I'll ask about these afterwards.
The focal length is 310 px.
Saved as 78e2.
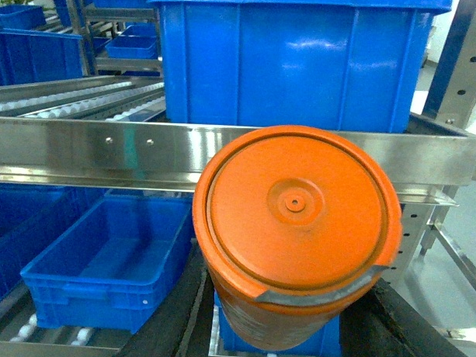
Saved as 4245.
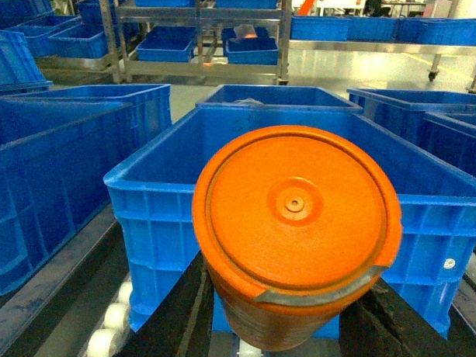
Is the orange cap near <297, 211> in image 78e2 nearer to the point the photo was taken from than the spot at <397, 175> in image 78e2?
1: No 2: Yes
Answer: 2: Yes
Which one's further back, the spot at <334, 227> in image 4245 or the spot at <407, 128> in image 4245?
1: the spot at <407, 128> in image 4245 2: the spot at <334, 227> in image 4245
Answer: 1: the spot at <407, 128> in image 4245
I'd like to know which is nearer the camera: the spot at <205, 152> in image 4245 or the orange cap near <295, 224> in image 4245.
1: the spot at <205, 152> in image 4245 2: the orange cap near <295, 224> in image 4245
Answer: 2: the orange cap near <295, 224> in image 4245
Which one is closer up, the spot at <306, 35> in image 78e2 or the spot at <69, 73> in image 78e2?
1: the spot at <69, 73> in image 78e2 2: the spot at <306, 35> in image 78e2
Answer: 2: the spot at <306, 35> in image 78e2
